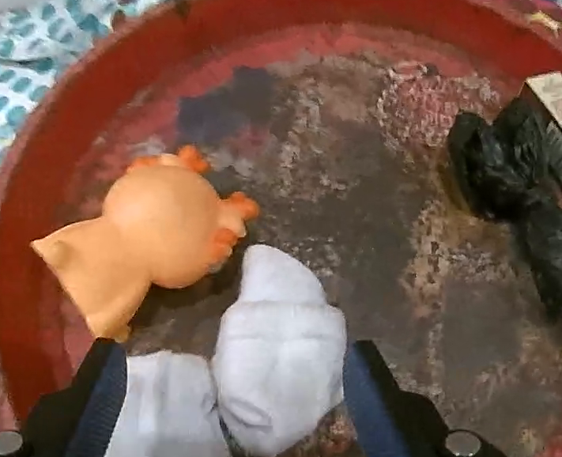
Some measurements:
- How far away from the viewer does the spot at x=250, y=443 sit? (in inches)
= 5.8
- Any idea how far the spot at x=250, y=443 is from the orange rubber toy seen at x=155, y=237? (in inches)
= 3.1
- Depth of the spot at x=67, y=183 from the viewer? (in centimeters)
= 22.5
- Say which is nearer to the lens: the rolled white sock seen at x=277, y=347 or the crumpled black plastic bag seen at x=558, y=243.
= rolled white sock
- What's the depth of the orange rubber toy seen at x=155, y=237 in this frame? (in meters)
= 0.169
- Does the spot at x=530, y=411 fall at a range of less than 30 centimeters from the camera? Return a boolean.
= True
